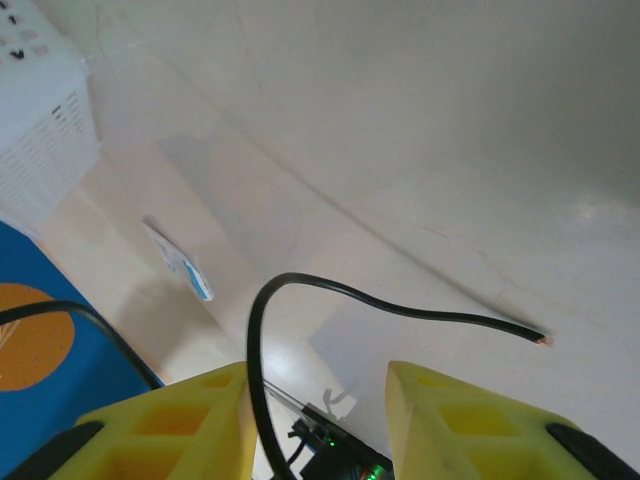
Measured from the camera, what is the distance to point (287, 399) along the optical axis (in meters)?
0.65

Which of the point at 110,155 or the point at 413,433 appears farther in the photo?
the point at 110,155

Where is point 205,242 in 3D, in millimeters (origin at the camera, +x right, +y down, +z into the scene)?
(-103, 2, 358)

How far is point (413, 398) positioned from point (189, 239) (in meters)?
0.36

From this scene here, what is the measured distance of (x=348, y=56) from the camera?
104 millimetres

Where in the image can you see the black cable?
(401, 310)

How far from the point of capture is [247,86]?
5.79 inches

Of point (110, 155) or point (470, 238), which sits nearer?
point (470, 238)

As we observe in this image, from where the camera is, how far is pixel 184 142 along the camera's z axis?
9.13 inches

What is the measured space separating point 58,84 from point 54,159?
0.07m

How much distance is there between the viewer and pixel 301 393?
51.6 centimetres

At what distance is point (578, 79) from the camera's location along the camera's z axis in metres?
0.07

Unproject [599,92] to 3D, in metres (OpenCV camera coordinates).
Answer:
(0.050, -0.026, 0.068)

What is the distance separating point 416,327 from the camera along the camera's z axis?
0.17 metres

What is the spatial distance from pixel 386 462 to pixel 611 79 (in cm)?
43.0

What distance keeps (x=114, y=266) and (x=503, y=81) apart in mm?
689

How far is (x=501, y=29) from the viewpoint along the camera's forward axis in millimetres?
73

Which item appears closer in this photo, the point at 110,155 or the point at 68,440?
the point at 68,440
